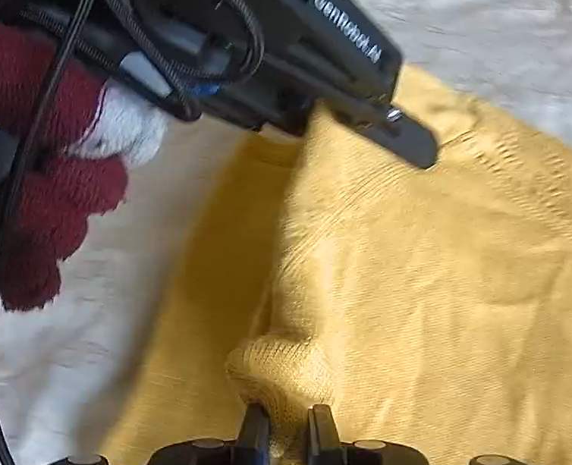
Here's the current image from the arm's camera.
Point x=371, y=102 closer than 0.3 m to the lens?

Yes

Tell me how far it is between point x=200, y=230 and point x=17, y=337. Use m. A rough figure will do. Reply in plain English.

A string stretched from point x=200, y=230 to point x=17, y=337 would measure 0.13 m.

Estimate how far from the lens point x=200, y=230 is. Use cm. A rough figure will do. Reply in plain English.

From the lens, point x=200, y=230 is about 33 cm away.

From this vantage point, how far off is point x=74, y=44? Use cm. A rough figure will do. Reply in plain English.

Looking through the camera, point x=74, y=44 is about 14 cm away.

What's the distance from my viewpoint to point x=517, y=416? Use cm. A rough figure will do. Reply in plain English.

Point x=517, y=416 has a depth from the camera of 20 cm.

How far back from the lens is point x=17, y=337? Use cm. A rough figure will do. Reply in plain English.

The estimated depth of point x=17, y=337 from the camera is 31 cm.

